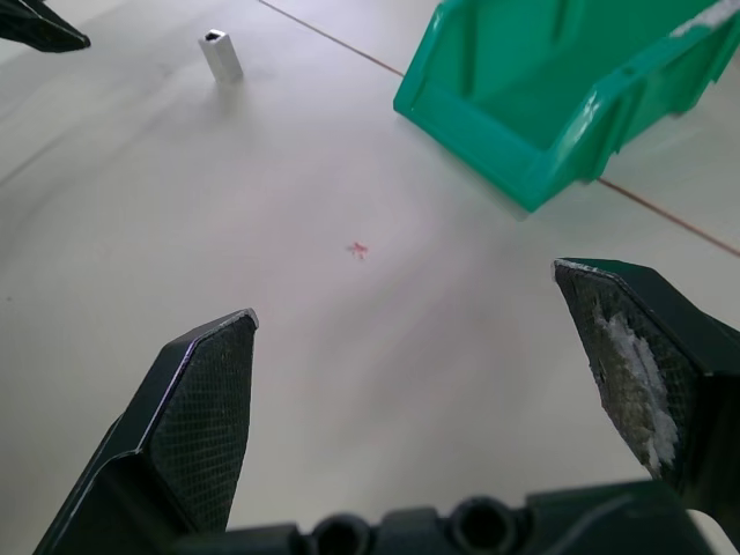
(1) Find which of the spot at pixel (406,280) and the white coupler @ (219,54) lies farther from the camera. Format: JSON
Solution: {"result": "white coupler @ (219,54)"}
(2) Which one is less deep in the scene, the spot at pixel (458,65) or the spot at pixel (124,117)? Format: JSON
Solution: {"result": "spot at pixel (458,65)"}
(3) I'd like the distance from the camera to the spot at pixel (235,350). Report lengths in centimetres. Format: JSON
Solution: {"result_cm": 9.1}
